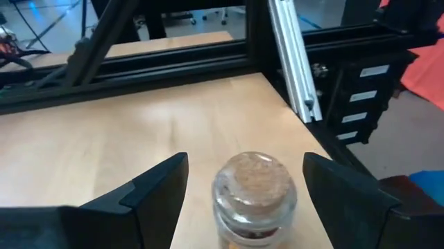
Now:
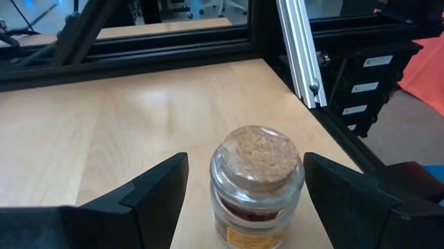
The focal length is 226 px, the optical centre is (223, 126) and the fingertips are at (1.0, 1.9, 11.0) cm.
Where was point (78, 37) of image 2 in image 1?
[87, 59]
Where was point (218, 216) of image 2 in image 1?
[221, 235]
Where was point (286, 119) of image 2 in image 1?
[282, 134]
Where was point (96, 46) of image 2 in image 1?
[104, 65]
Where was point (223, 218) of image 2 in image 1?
[226, 236]
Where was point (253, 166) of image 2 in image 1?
[250, 191]
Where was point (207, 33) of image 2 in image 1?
[208, 49]
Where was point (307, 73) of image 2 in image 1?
[302, 87]
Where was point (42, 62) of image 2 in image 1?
[55, 84]
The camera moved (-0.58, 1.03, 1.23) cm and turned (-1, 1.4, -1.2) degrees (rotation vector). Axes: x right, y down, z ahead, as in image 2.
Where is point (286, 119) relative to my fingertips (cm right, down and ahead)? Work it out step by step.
Match in image 1: (282, 134)
Lens distortion: small
Corrected for the turn = (282, 134) rotated by (1, -1.4, 1.2) degrees = (276, 131)
Parallax in y = 131 - 119 = 12 px
Pixels from centre = 131 - 126 = 5 px
Depth = (focal length × move down - pixels from centre × move ahead) / parallax = (226 × 1.03 - 5 × 1.23) / 12 = (232.78 - 6.15) / 12 = 226.63 / 12 = 18.9 cm
Right of the camera = (x - centre x) × depth / focal length = (286 - 223) × 18.9 / 226 = 5.3 cm
Down from the camera = (y - centre y) × depth / focal length = (119 - 126) × 18.9 / 226 = -0.6 cm
From the fingertips = (right, down, depth) - fingertips = (5.3, -0.6, 18.9) - (1.0, 1.9, 11.0) = (4.3, -2.5, 7.9) cm
Between the fingers? no
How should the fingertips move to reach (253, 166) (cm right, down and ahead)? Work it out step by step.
Match in image 1: (250, 191)
Lens distortion: small
Corrected for the turn = (250, 191) rotated by (1, -1.4, 1.2) degrees = (243, 187)
Parallax in y = 187 - 166 = 21 px
Pixels from centre = 187 - 126 = 61 px
Depth = (focal length × move down - pixels from centre × move ahead) / parallax = (226 × 1.03 - 61 × 1.23) / 21 = (232.78 - 75.03) / 21 = 157.75 / 21 = 7.5 cm
Right of the camera = (x - centre x) × depth / focal length = (253 - 223) × 7.5 / 226 = 1.0 cm
Down from the camera = (y - centre y) × depth / focal length = (166 - 126) × 7.5 / 226 = 1.3 cm
From the fingertips = (right, down, depth) - fingertips = (1.0, 1.3, 7.5) - (1.0, 1.9, 11.0) = (0.0, -0.6, -3.5) cm
Between the fingers? maybe
